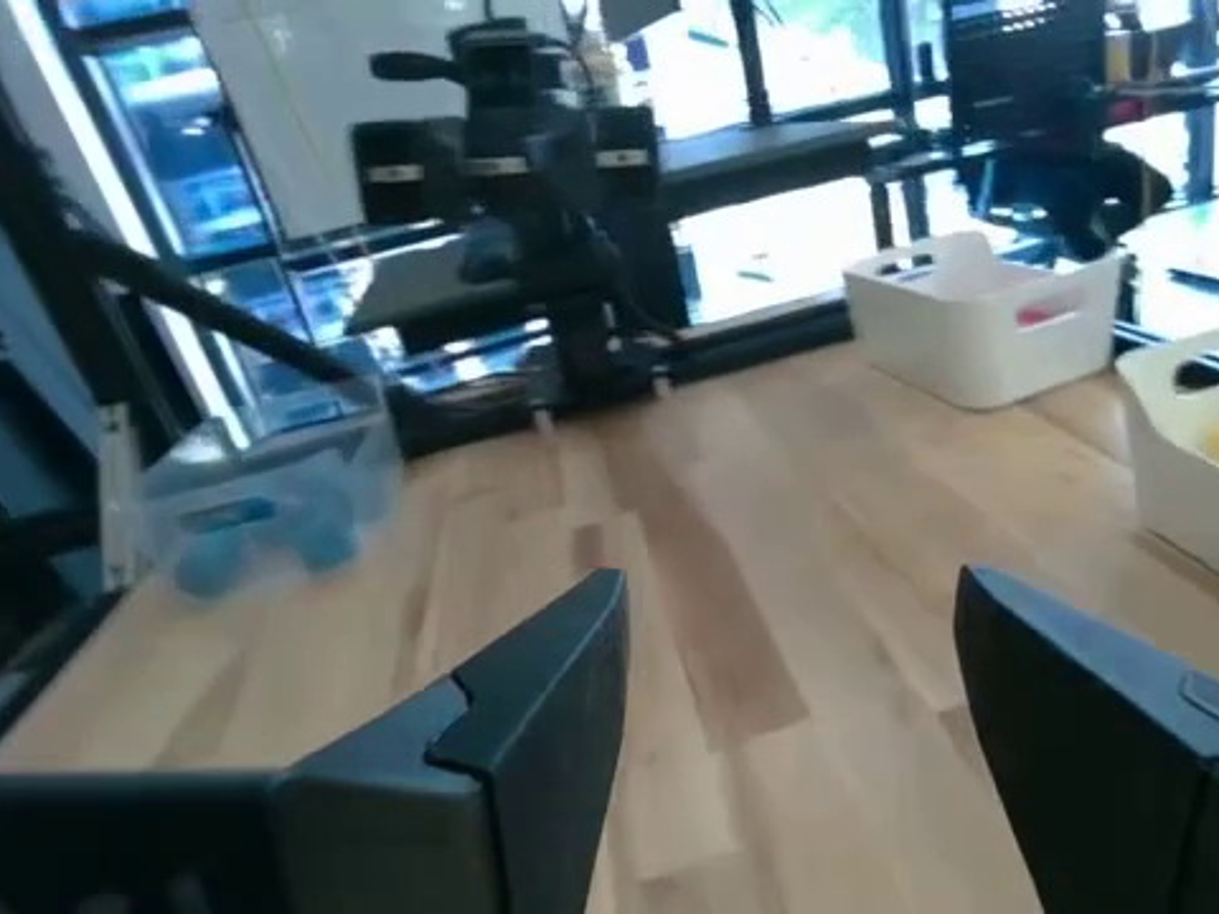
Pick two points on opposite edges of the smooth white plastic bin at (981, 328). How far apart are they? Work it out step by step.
True size: about 20.0 cm
Edges: (850, 302), (1108, 339)
Apparent size = sqrt((1108 - 850)^2 + (339 - 302)^2) = 261 px
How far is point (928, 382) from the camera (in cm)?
61.0
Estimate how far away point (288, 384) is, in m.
0.711
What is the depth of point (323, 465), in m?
0.523
